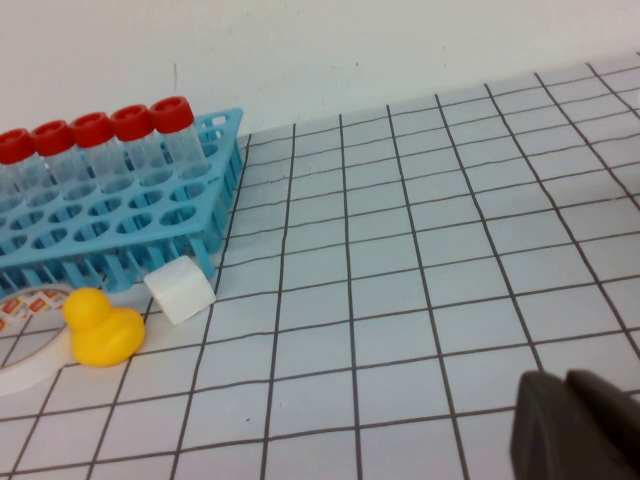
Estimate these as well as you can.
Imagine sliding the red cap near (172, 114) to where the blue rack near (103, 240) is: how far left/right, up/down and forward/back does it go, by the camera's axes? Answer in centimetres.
left: 3.6 / down: 7.7 / back: 1.7
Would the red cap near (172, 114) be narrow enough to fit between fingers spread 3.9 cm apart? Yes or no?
Yes.
